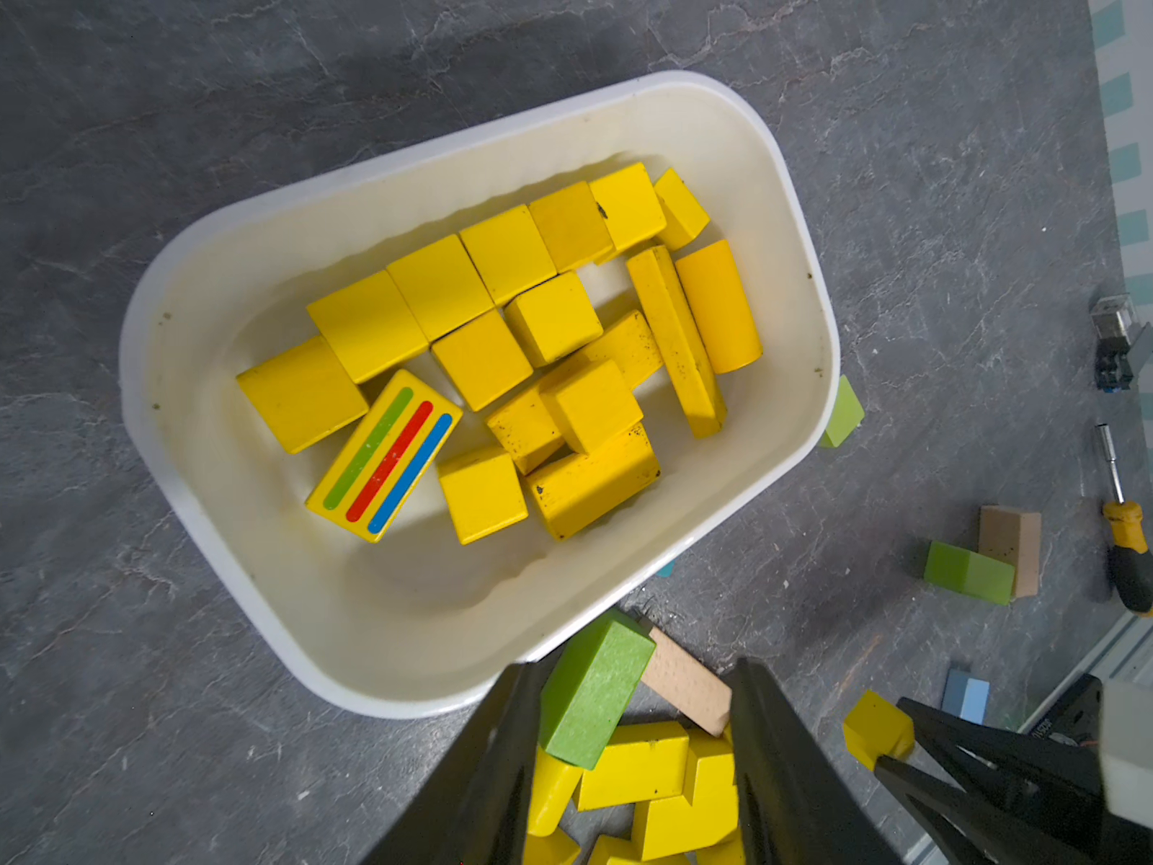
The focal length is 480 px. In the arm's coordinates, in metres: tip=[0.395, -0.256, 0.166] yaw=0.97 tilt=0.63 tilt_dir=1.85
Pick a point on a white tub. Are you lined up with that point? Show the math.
White tub: pixel (396, 623)
Where the gripper would land if lowered vertically: (501, 535)
Offset right in the image ≈ -0.045 m
Offset up in the image ≈ -0.026 m
Image right, in the arm's axes = (cos(yaw), sin(yaw)) = (cos(0.97), sin(0.97)) = (0.565, 0.825)
Image up, in the arm's axes = (-sin(yaw), cos(yaw)) = (-0.825, 0.565)
Move = offset right · image right + offset up · image up = -0.045 · (0.565, 0.825) + (-0.026) · (-0.825, 0.565) = (-0.004, -0.052) m
Goal = tip + move = (0.395, -0.256) + (-0.004, -0.052) = (0.391, -0.308) m
Distance to move = √((-0.004)² + (-0.052)²) = 0.052 m
Lined up (within 0.02 m)? 0.052 ≥ 0.02, so no
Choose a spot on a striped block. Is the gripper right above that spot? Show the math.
Striped block: pixel (367, 484)
Where the gripper would land if lowered vertically: (501, 535)
Offset right in the image ≈ -0.054 m
Offset up in the image ≈ 0.029 m
Image right, in the arm's axes = (cos(yaw), sin(yaw)) = (cos(0.97), sin(0.97)) = (0.565, 0.825)
Image up, in the arm's axes = (-sin(yaw), cos(yaw)) = (-0.825, 0.565)
Move = offset right · image right + offset up · image up = -0.054 · (0.565, 0.825) + 0.029 · (-0.825, 0.565) = (-0.054, -0.028) m
Goal = tip + move = (0.395, -0.256) + (-0.054, -0.028) = (0.341, -0.284) m
Distance to move = √((-0.054)² + (-0.028)²) = 0.061 m
Lined up (within 0.02 m)? 0.061 ≥ 0.02, so no
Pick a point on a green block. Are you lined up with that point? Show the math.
Green block: pixel (593, 680)
Where the gripper would land if lowered vertically: (501, 535)
Offset right in the image ≈ 0.037 m
Offset up in the image ≈ -0.061 m
Image right, in the arm's axes = (cos(yaw), sin(yaw)) = (cos(0.97), sin(0.97)) = (0.565, 0.825)
Image up, in the arm's axes = (-sin(yaw), cos(yaw)) = (-0.825, 0.565)
Move = offset right · image right + offset up · image up = 0.037 · (0.565, 0.825) + (-0.061) · (-0.825, 0.565) = (0.071, -0.004) m
Goal = tip + move = (0.395, -0.256) + (0.071, -0.004) = (0.466, -0.260) m
Distance to move = √(0.071² + (-0.004)²) = 0.071 m
Lined up (within 0.02 m)? 0.071 ≥ 0.02, so no
